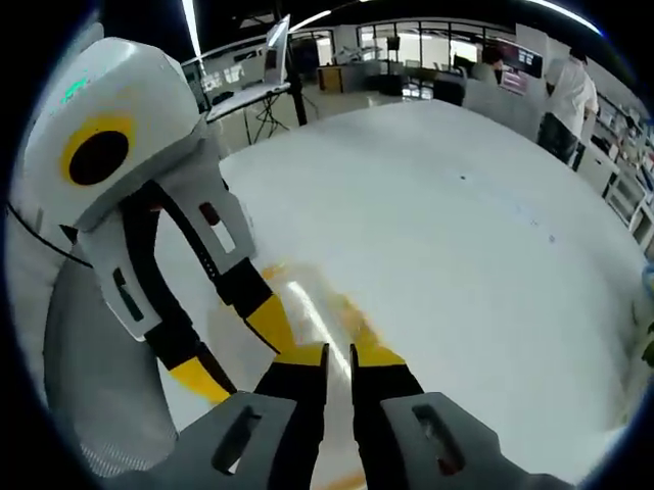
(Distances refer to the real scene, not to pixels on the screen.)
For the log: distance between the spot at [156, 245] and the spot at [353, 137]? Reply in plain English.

The distance is about 529 millimeters.

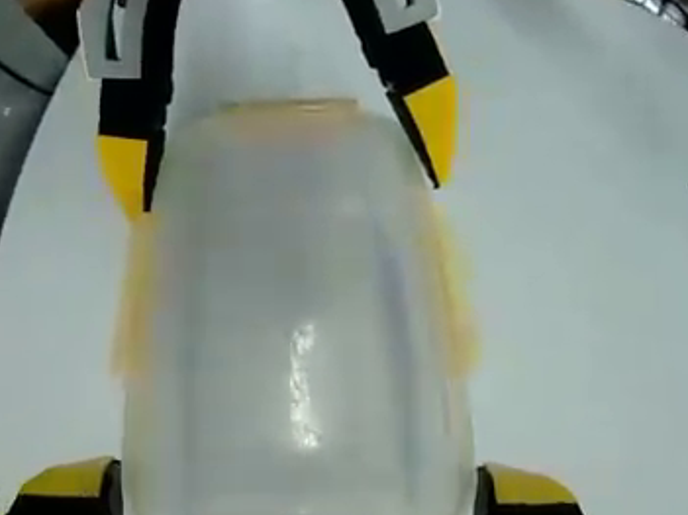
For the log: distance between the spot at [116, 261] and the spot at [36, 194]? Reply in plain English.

The distance is about 101 millimeters.

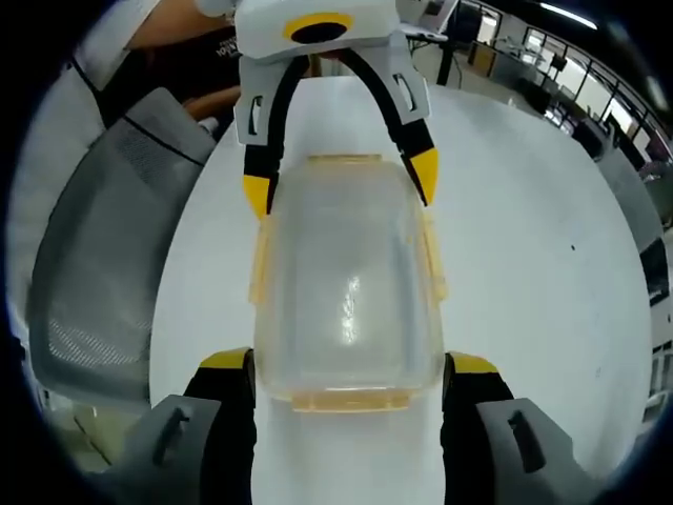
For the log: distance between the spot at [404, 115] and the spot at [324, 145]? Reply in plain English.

The distance is about 199 millimeters.

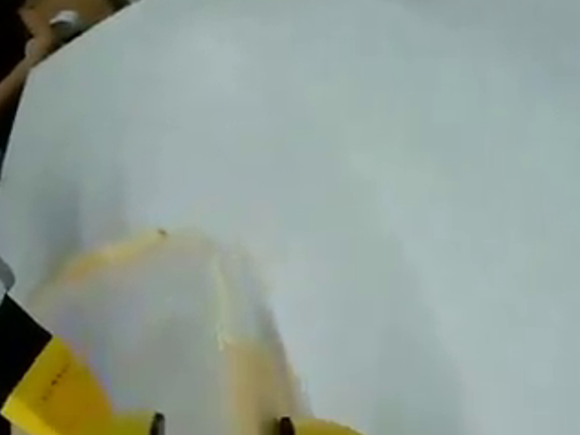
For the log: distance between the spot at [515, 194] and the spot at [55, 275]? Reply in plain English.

The distance is about 327 millimeters.

